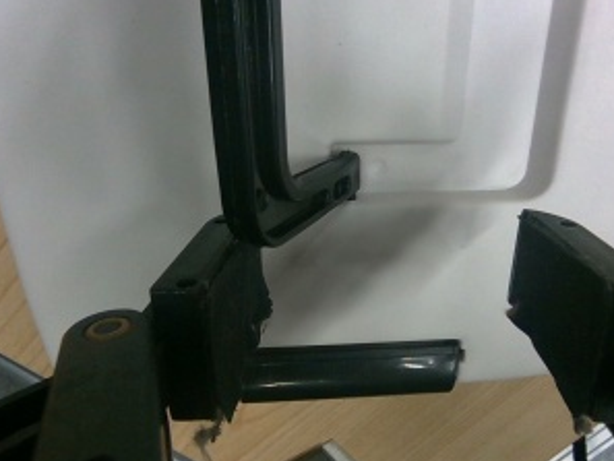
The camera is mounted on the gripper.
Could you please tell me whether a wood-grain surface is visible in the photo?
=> Yes, it is.
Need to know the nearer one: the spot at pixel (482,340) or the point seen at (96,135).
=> point seen at (96,135)
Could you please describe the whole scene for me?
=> Two black gripper fingers reach in from the left and right sides, over a large, smooth white object with raised or recessed outlines. A black, bent handle-like piece and a glossy black rod lie between and above the fingers. A light brown wood-grain surface shows beneath the white object.
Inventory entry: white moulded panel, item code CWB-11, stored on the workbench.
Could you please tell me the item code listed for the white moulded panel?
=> The item code listed is CWB-11.
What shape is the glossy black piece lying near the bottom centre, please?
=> A straight, elongated rod.
